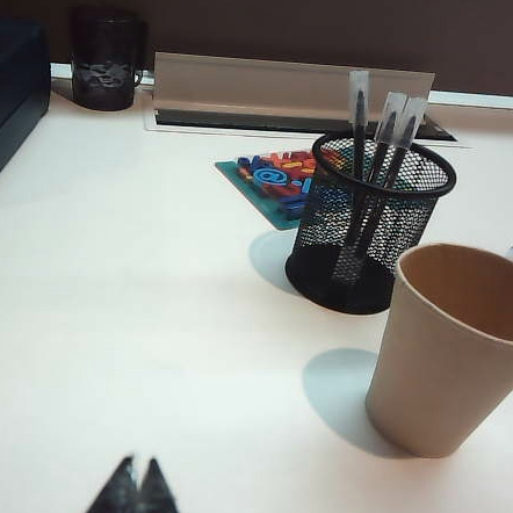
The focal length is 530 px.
**how far ahead along the gripper direction is the pen container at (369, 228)**
0.235 metres.

**how far ahead of the gripper tips is the tan paper cup along its axis**
0.116 metres.

**For the next grasp on the tan paper cup, shift left or shift right?**
Right.

